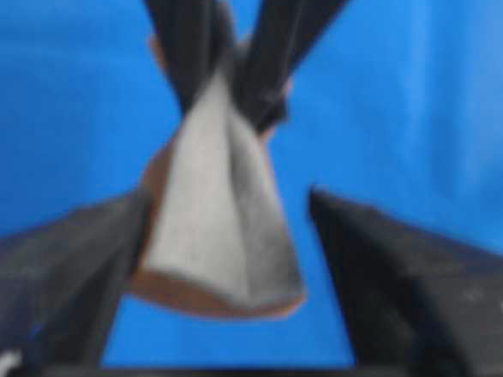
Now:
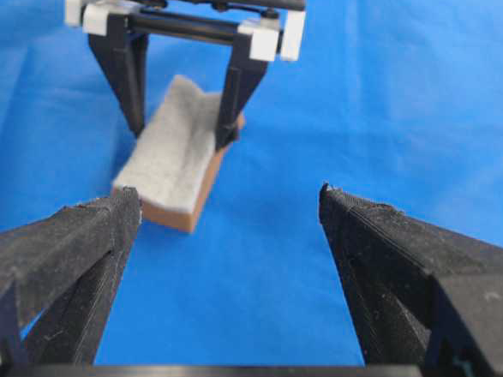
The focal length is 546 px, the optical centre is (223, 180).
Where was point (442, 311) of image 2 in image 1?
on the gripper
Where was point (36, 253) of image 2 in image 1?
on the gripper
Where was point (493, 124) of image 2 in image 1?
out of view
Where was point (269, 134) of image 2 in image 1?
[304, 113]
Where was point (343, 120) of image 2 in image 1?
[400, 93]
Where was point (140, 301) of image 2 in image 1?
[143, 337]
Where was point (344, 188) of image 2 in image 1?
[395, 191]
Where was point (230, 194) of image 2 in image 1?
hidden
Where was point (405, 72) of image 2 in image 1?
[488, 22]
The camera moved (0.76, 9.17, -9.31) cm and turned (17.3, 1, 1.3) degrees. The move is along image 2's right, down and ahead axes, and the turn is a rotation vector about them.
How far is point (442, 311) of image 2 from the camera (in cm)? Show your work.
In image 1: it moves with the camera, so can't triangulate
Estimated depth ≈ 8.8 cm
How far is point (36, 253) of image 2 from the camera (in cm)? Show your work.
In image 1: it moves with the camera, so can't triangulate
Estimated depth ≈ 10.5 cm
